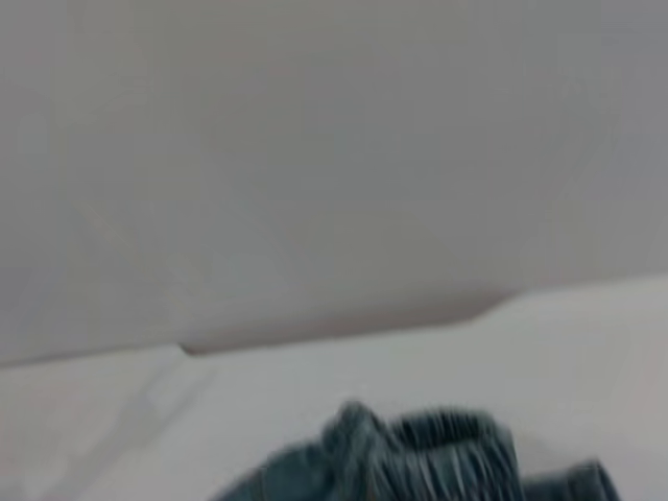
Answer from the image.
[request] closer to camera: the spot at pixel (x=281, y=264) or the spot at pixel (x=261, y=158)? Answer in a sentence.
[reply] The spot at pixel (x=261, y=158) is closest.
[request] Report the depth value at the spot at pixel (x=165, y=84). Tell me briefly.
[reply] 45.2cm or so.
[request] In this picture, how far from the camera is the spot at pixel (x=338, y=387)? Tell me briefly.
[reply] About 50.3cm from the camera.
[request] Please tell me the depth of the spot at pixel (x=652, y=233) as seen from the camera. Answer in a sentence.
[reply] I'd estimate 41.7cm.
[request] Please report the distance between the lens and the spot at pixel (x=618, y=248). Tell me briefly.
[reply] Approximately 43.3cm.
